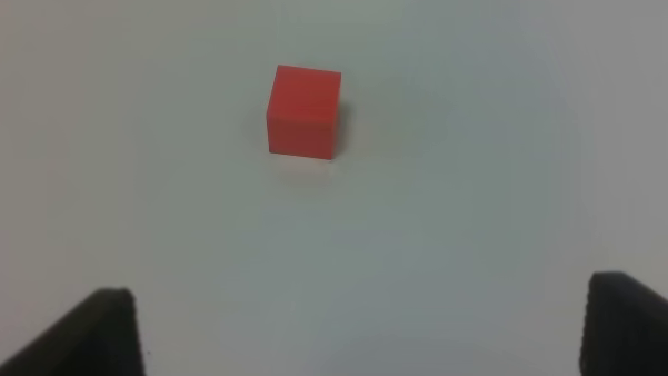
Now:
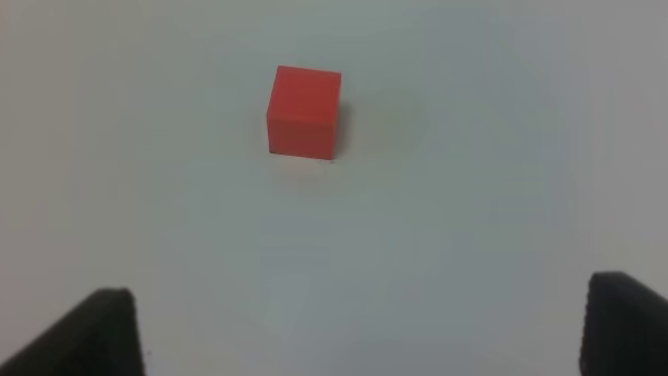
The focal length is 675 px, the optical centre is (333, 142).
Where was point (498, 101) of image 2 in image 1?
[499, 100]
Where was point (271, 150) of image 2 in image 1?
[271, 150]
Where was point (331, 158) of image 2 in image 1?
[331, 158]
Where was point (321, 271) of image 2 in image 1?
[321, 272]
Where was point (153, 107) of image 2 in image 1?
[153, 107]
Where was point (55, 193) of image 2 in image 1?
[54, 193]
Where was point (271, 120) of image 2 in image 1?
[271, 120]
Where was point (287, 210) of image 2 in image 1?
[287, 210]
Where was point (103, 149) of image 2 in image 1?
[103, 149]
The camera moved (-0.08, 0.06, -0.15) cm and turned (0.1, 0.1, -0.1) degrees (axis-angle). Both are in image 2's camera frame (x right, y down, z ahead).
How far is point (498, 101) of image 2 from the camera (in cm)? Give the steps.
In image 1: (499, 100)
Lens distortion: small
Corrected for the turn = (499, 100) rotated by (-0.1, -0.1, 0.1) degrees = (498, 101)
Disparity in x = 498 − 498 = 0 px, too small to triangulate
Depth by eye ≈ 45.3 cm
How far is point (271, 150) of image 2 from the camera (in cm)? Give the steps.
In image 1: (271, 150)
Lens distortion: small
Corrected for the turn = (271, 150) rotated by (-0.1, -0.1, 0.1) degrees = (270, 151)
Disparity in x = 270 − 271 = -1 px, too small to triangulate
Depth by eye ≈ 41.7 cm
